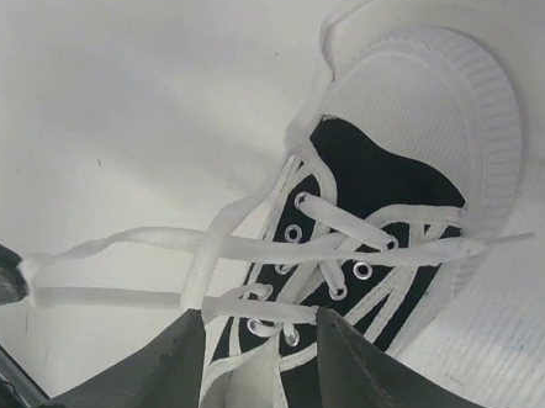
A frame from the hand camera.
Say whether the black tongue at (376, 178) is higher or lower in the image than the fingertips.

In the image, the black tongue at (376, 178) appears higher than the fingertips.

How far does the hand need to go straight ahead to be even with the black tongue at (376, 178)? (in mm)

About 76 mm, forward only.

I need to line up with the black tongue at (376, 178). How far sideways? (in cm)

5 cm to the right to line up with the black tongue at (376, 178).

